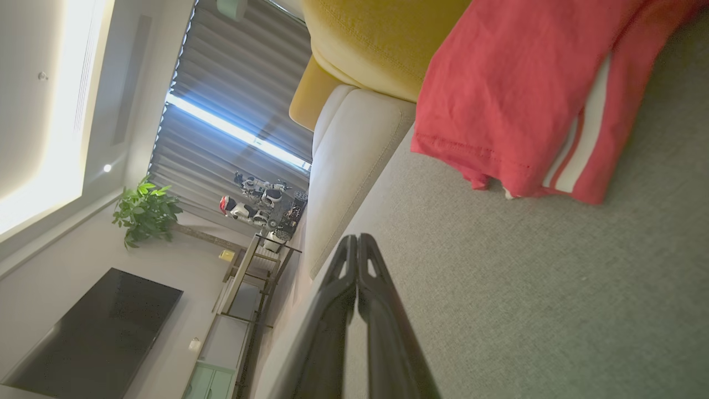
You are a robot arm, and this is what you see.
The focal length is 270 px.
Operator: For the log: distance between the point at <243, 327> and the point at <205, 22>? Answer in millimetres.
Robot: 3430 mm
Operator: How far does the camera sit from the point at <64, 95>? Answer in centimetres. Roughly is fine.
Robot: 237 cm
